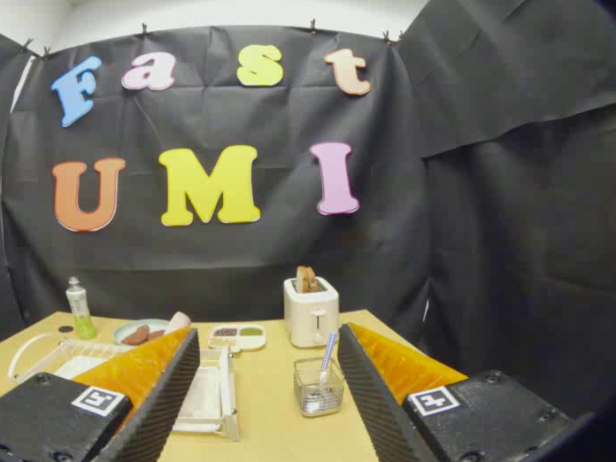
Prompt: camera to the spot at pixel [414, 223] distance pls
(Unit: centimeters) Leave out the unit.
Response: 114.4

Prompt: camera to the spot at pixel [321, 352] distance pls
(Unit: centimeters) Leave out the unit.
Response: 66.2

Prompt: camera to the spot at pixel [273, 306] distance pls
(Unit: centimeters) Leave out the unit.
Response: 102.0

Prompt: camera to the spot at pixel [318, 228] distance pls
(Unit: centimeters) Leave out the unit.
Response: 106.1

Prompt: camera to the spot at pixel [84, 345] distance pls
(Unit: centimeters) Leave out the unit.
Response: 45.8

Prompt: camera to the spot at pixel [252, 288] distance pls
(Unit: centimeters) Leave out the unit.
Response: 100.4

